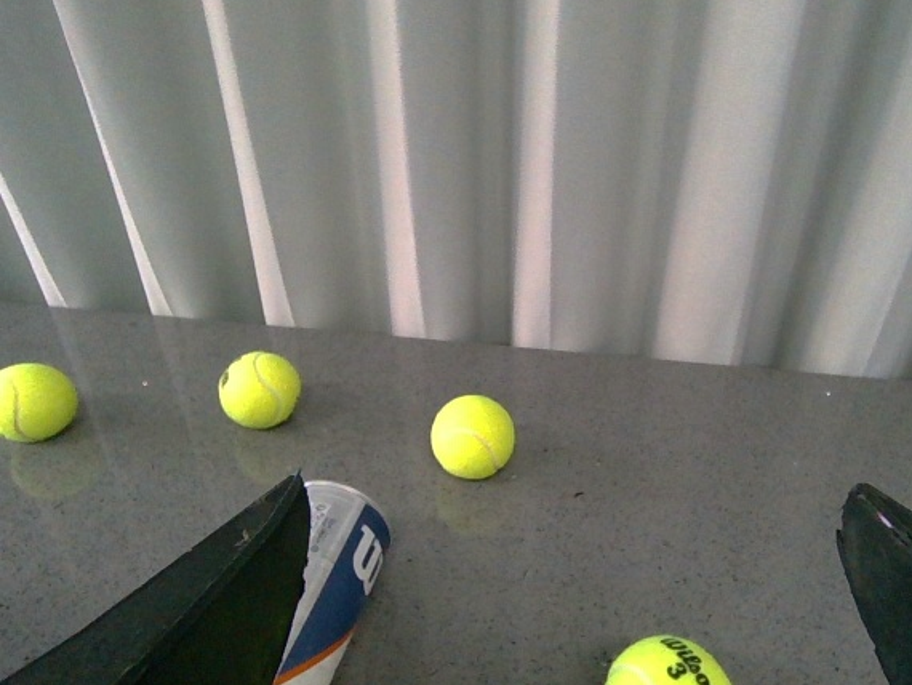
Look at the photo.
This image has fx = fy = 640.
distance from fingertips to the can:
11 inches.
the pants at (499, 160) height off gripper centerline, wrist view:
No pants in this image.
